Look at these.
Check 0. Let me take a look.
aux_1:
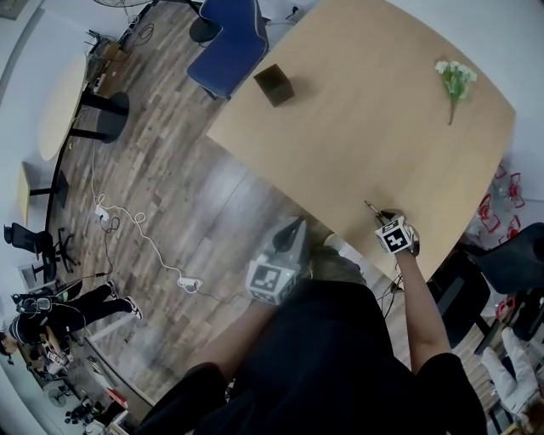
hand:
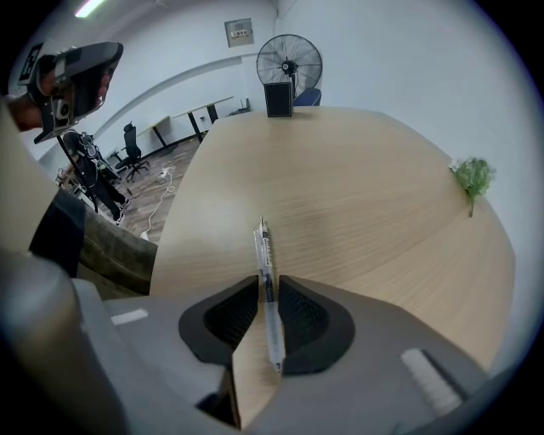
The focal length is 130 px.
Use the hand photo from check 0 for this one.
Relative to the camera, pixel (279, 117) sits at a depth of 40.9 centimetres.
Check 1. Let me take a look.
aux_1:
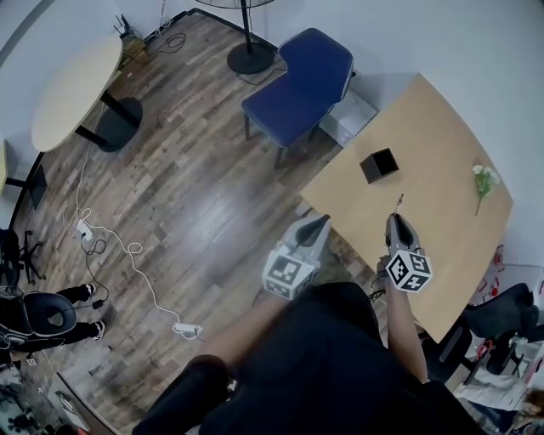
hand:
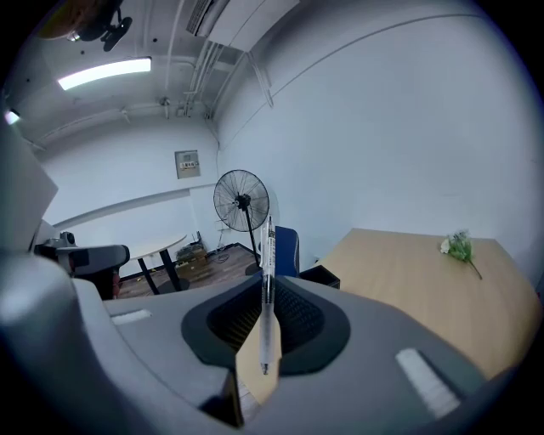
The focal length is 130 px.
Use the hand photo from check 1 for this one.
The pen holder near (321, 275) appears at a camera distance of 34.5 centimetres.
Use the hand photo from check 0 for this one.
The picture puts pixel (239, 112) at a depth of 221.6 centimetres.
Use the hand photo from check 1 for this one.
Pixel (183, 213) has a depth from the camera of 229.3 centimetres.
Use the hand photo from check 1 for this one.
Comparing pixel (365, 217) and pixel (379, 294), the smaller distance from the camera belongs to pixel (379, 294).
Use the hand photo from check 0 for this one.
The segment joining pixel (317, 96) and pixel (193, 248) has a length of 105.4 centimetres.
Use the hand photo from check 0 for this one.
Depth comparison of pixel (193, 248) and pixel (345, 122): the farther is pixel (345, 122).
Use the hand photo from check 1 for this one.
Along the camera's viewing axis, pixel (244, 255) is 230.7 centimetres out.
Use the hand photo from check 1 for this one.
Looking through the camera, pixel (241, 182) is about 151.1 centimetres away.
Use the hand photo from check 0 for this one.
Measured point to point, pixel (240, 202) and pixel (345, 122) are 46.7 centimetres apart.
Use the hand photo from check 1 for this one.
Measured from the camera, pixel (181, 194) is 224.1 centimetres away.
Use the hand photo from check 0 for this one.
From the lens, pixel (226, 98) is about 134.9 centimetres away.
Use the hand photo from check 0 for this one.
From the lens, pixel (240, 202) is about 19.2 centimetres away.
